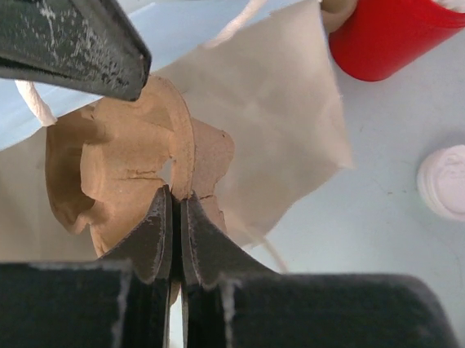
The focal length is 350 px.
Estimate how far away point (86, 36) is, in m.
0.09
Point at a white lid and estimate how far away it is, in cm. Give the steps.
Position in the image: (459, 173)
Opposite edges: (460, 145), (460, 221)
Size in pixels = 221 - 145 = 76 px
Real size: about 9.1 cm
Depth = focal length * real size / size in pixels = 350 * 9.1 / 76 = 41.9 cm
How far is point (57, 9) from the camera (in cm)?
8.8
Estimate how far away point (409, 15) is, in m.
0.34
